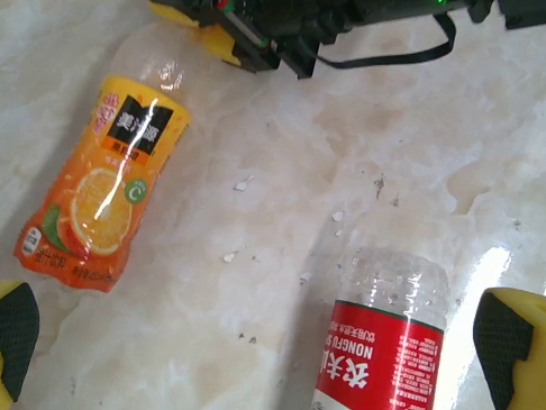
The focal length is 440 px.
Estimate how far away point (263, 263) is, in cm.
30.4
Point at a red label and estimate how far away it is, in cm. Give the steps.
Location: (380, 357)
Edges: (324, 355), (436, 378)
Span in pixels = √((436 − 324)² + (378 − 355)²) = 114 px
Real span ≈ 5.9 cm
Depth = focal length × real span / span in pixels = 440 × 5.9 / 114 = 22.8 cm
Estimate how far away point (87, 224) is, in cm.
25.4
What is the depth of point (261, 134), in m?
0.34
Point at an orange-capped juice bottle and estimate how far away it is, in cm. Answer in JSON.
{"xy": [75, 239], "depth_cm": 25.0}
